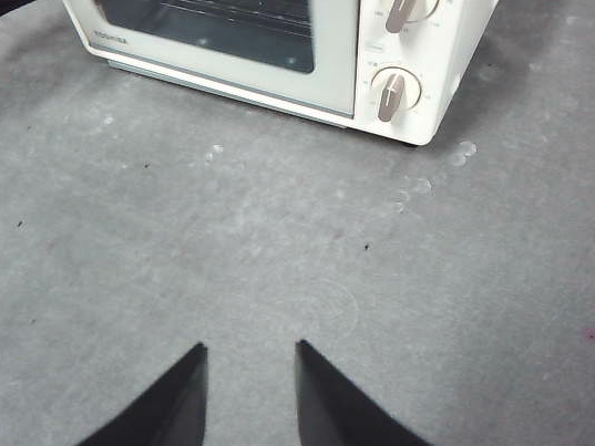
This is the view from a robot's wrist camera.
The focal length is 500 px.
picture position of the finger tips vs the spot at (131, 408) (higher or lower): Higher.
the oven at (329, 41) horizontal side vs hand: Right.
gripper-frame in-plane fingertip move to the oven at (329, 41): 6 cm right / 7 cm up.
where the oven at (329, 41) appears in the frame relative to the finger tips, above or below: Above.
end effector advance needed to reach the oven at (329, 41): 29 cm.
